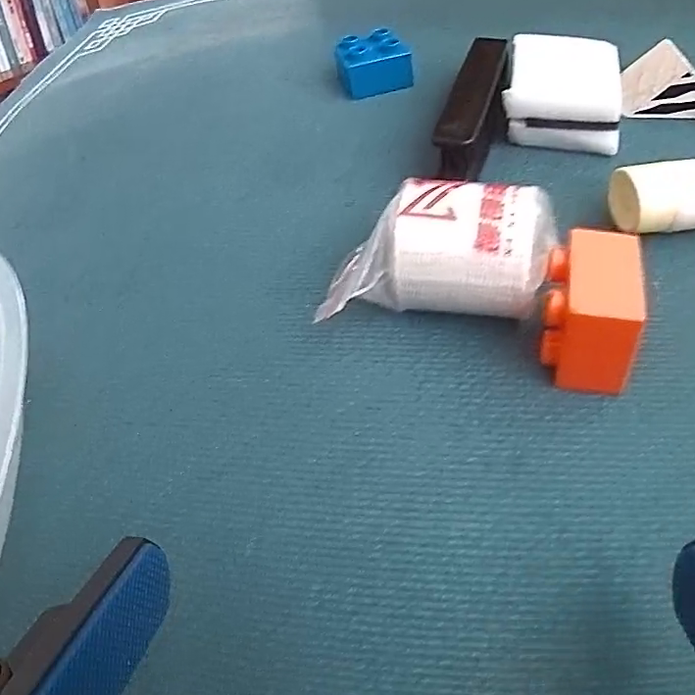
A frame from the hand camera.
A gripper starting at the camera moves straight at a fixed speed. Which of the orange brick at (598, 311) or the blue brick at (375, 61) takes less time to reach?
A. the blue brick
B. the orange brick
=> B
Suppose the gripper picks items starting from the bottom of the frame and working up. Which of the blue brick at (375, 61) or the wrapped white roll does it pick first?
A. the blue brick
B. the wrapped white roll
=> B
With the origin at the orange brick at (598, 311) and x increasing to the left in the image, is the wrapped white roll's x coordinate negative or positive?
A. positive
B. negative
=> A
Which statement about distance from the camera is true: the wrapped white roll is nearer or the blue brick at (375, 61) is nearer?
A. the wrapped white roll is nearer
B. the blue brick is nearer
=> A
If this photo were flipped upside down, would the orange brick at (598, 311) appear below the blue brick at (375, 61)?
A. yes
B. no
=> B
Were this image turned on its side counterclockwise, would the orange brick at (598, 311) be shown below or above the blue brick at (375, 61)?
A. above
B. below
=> A
